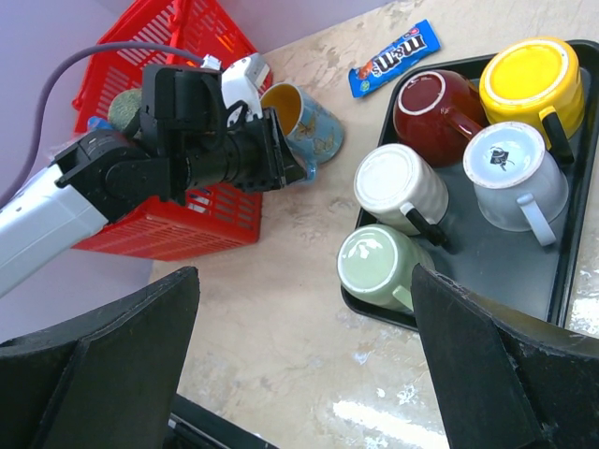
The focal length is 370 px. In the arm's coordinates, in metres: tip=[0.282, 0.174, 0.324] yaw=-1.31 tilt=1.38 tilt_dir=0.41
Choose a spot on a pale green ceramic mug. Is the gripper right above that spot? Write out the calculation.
Pale green ceramic mug: pixel (377, 259)
Where the gripper would land: (492, 352)
Offset right in the picture: about -0.072 m
Offset up in the picture: about 0.088 m
Picture right, in the arm's axes = (cos(yaw), sin(yaw)) = (cos(-1.31), sin(-1.31)) = (0.258, -0.966)
Picture up, in the arm's axes = (-sin(yaw), cos(yaw)) = (0.966, 0.258)
Move = offset right * picture right + offset up * picture up = -0.072 * (0.258, -0.966) + 0.088 * (0.966, 0.258) = (0.066, 0.092) m
New position = tip + move = (0.282, 0.174) + (0.066, 0.092) = (0.348, 0.266) m
Length of the move = sqrt(0.066^2 + 0.092^2) = 0.113 m
Lined up (within 0.02 m)? 0.113 >= 0.02, so no
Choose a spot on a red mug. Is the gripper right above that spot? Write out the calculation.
Red mug: pixel (437, 109)
Where the gripper would land: (492, 352)
Offset right in the picture: about 0.014 m, after correcting for the viewing angle (in raw pixels, the point is left of the landing spot)
Offset up in the picture: about 0.244 m
Picture right, in the arm's axes = (cos(yaw), sin(yaw)) = (cos(-1.31), sin(-1.31)) = (0.258, -0.966)
Picture up, in the arm's axes = (-sin(yaw), cos(yaw)) = (0.966, 0.258)
Move = offset right * picture right + offset up * picture up = 0.014 * (0.258, -0.966) + 0.244 * (0.966, 0.258) = (0.239, 0.049) m
New position = tip + move = (0.282, 0.174) + (0.239, 0.049) = (0.521, 0.223) m
Length of the move = sqrt(0.239^2 + 0.049^2) = 0.244 m
Lined up (within 0.02 m)? 0.244 >= 0.02, so no
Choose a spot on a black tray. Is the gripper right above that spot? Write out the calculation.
Black tray: pixel (502, 266)
Where the gripper would land: (492, 352)
Offset right in the picture: about 0.027 m
Offset up in the picture: about 0.085 m
Picture right, in the arm's axes = (cos(yaw), sin(yaw)) = (cos(-1.31), sin(-1.31)) = (0.258, -0.966)
Picture up, in the arm's axes = (-sin(yaw), cos(yaw)) = (0.966, 0.258)
Move = offset right * picture right + offset up * picture up = 0.027 * (0.258, -0.966) + 0.085 * (0.966, 0.258) = (0.089, -0.004) m
New position = tip + move = (0.282, 0.174) + (0.089, -0.004) = (0.371, 0.170) m
Length of the move = sqrt(0.089^2 + (-0.004)^2) = 0.089 m
Lined up (within 0.02 m)? 0.089 >= 0.02, so no
